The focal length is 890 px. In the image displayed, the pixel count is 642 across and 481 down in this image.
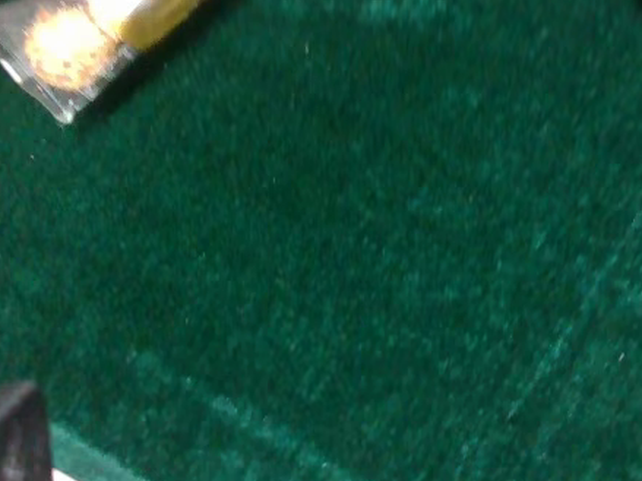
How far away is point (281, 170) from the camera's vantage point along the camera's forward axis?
405 millimetres

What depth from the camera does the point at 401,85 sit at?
0.401 meters

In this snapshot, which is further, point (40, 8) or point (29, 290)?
point (29, 290)

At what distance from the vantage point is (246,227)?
0.407 meters

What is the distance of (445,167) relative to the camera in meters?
0.400

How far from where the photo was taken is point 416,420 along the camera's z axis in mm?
401

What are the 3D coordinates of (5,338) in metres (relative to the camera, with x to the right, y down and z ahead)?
(-0.142, 0.044, 0.415)

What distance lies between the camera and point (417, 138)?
401 millimetres

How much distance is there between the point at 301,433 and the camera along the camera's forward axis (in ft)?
1.329

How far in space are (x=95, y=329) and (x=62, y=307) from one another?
0.018 m

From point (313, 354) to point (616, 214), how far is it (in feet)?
0.492

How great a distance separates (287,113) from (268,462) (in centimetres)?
15.8

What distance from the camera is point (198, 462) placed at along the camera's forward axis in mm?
409

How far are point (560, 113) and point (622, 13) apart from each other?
0.171 feet

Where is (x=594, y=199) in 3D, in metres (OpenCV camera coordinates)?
(0.123, -0.018, 0.395)

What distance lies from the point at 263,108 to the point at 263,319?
0.096 m

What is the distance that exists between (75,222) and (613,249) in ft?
0.797

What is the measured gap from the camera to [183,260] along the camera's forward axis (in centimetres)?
40.9

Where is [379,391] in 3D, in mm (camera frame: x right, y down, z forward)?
(26, 68, 403)
